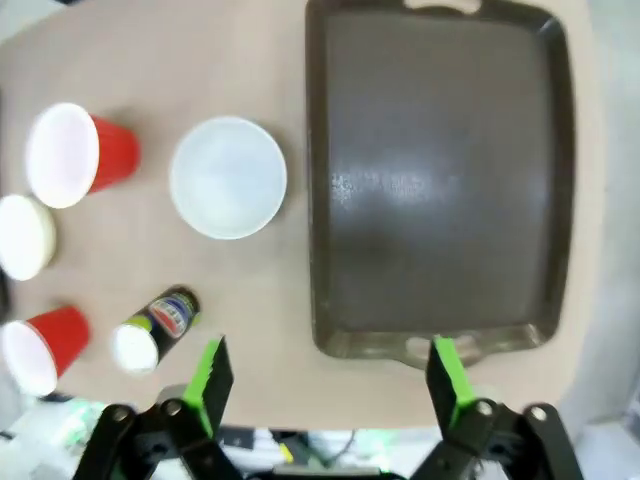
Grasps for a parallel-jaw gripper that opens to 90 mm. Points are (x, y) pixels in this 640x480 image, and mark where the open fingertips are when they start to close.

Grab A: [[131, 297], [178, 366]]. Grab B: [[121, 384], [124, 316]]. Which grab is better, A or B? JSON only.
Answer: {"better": "A", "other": "slips"}

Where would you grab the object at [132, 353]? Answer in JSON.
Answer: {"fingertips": [[125, 307], [173, 363]]}

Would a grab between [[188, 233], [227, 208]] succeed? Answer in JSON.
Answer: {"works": true}

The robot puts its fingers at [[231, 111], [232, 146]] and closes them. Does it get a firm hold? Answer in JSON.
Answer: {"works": true}

